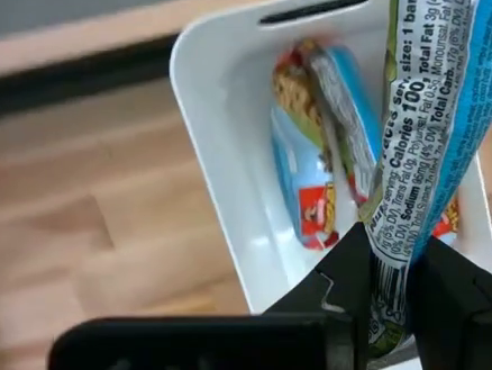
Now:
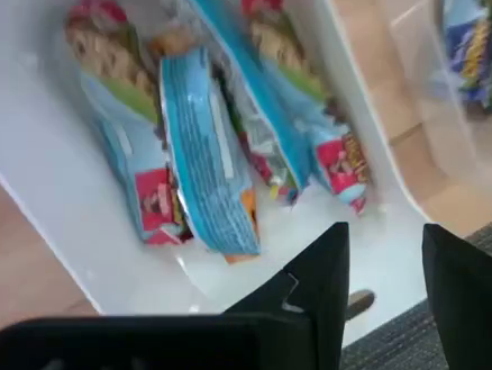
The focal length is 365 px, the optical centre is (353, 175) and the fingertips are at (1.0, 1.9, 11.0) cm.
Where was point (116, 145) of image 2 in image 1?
[285, 164]
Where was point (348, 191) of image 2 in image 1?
[443, 238]
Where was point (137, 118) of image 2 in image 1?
[305, 145]
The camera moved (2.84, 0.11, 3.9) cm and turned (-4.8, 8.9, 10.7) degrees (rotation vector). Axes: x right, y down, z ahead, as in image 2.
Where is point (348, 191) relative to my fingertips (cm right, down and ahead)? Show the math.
Match in image 1: (443, 238)
Lens distortion: small
Corrected for the turn = (443, 238) rotated by (4.8, -8.9, -10.7) degrees = (391, 194)
Shift in x = 391 - 348 = 43 px
Pixels from centre = 391 - 353 = 38 px
Depth = (focal length * move right - pixels from centre * move ahead) / shift = (365 * 2.84 - 38 * 3.9) / 43 = (1036.6 - 148.2) / 43 = 888.4 / 43 = 20.7 cm
Right of the camera = (x - centre x) * depth / focal length = (348 - 353) * 20.7 / 365 = -0.3 cm
Down from the camera = (y - centre y) * depth / focal length = (191 - 175) * 20.7 / 365 = 0.9 cm
From the fingertips = (right, down, depth) - fingertips = (-0.3, 0.9, 20.7) - (1.0, 1.9, 11.0) = (-1.3, -1.0, 9.7) cm
If I closed now, would that point be between the fingertips? no
